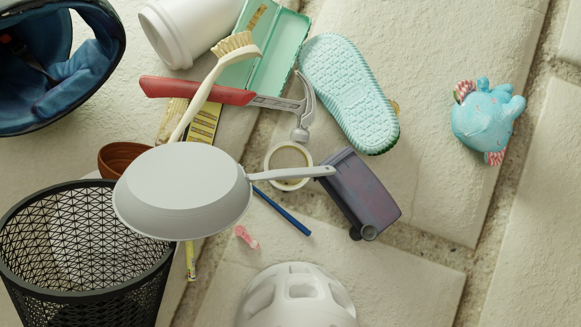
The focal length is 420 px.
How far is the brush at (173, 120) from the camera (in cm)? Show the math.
Edge pixels: (179, 98), (164, 143)
Real span across the line of sight ≈ 8.9 cm
Span in the image = √((179 - 164)² + (143 - 98)²) = 47 px
Depth = focal length × real span / span in the image = 420 × 8.9 / 47 = 79.5 cm
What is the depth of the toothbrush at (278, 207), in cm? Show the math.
Edge pixels: (252, 185), (310, 235)
Real span across the line of sight ≈ 14.3 cm
Span in the image = √((310 - 252)² + (235 - 185)²) = 77 px
Depth = focal length × real span / span in the image = 420 × 14.3 / 77 = 78.0 cm
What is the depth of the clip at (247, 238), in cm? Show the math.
Edge pixels: (235, 225), (256, 249)
Real span across the line of sight ≈ 5.8 cm
Span in the image = √((256 - 235)² + (249 - 225)²) = 32 px
Depth = focal length × real span / span in the image = 420 × 5.8 / 32 = 76.1 cm
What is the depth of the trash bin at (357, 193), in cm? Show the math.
Edge pixels: (330, 155), (381, 232)
Real span across the line of sight ≈ 16.9 cm
Span in the image = √((381 - 330)² + (232 - 155)²) = 92 px
Depth = focal length × real span / span in the image = 420 × 16.9 / 92 = 77.2 cm
